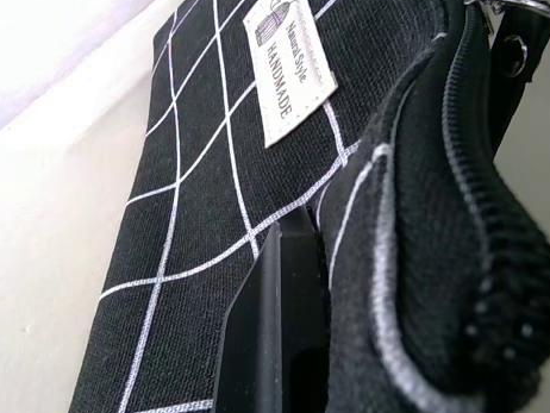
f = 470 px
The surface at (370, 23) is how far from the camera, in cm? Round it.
11 cm
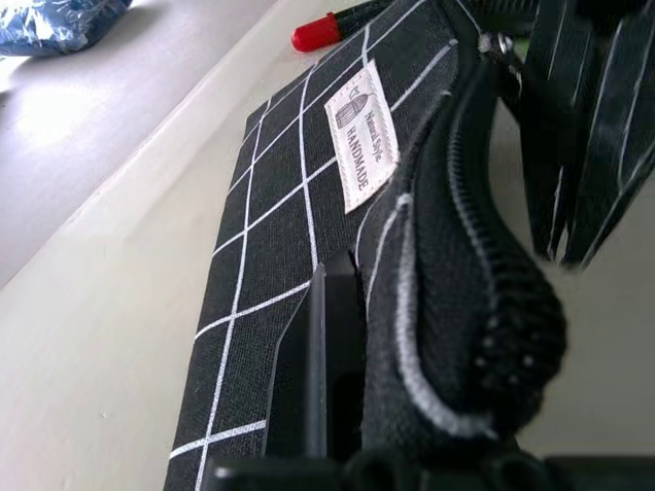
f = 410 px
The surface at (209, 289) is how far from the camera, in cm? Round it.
17 cm
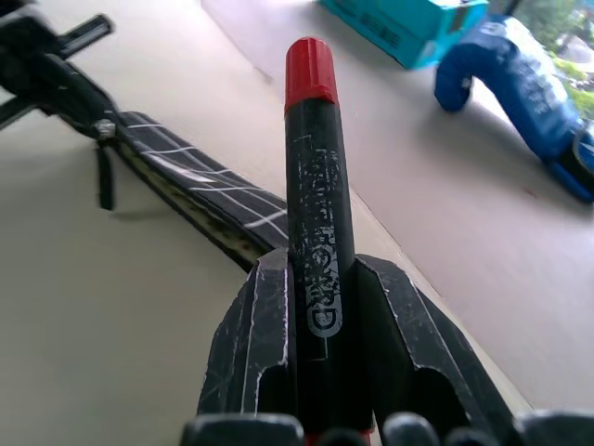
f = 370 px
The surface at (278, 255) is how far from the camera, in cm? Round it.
9 cm
